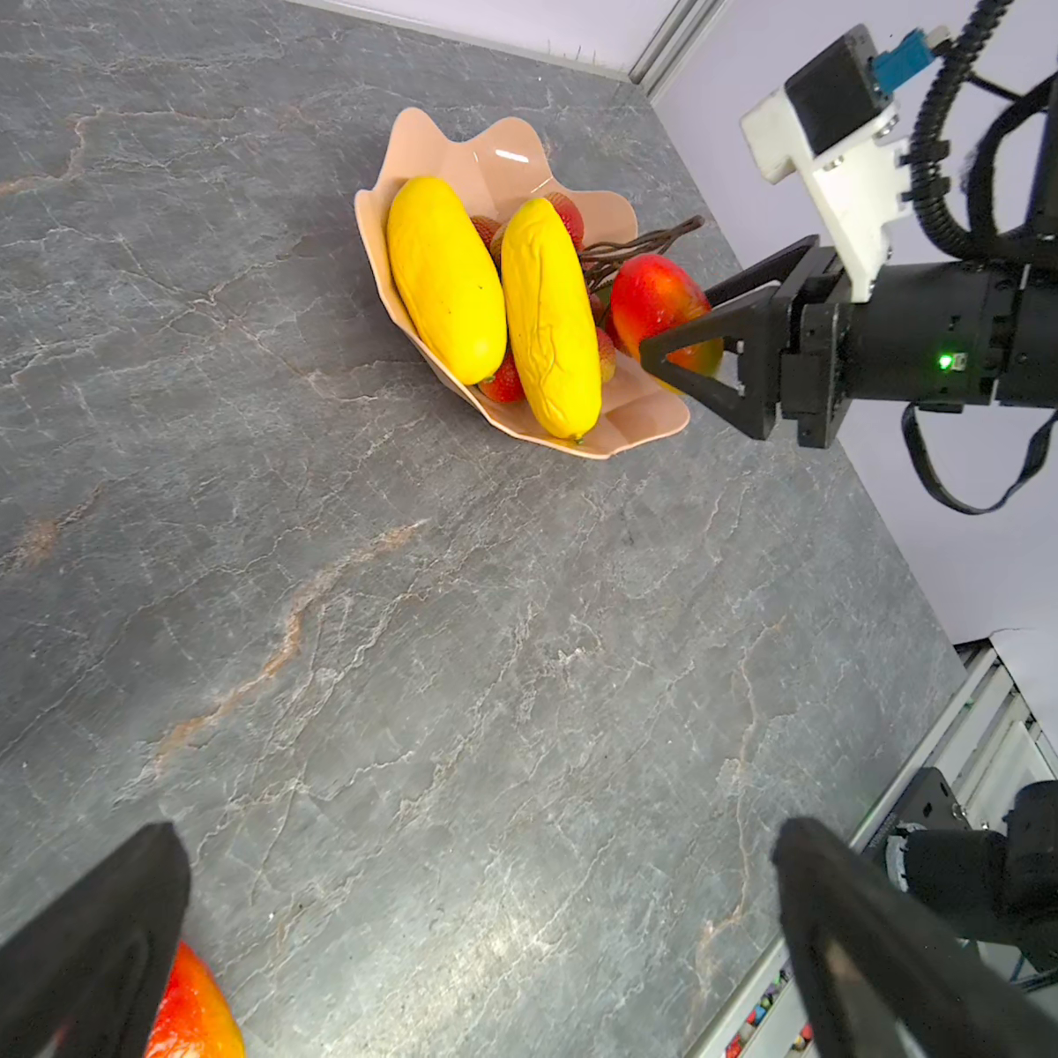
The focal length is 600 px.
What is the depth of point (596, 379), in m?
0.336
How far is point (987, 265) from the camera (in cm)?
24.1
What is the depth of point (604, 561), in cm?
40.9
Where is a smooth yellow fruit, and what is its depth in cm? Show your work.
Position in the image: (436, 255)
Endpoints: (401, 189), (493, 371)
Size in pixels = √((493 - 401)² + (371 - 189)²) = 204 px
Real size ≈ 11.3 cm
Depth = focal length · real size / size in pixels = 600 · 11.3 / 204 = 33.2 cm
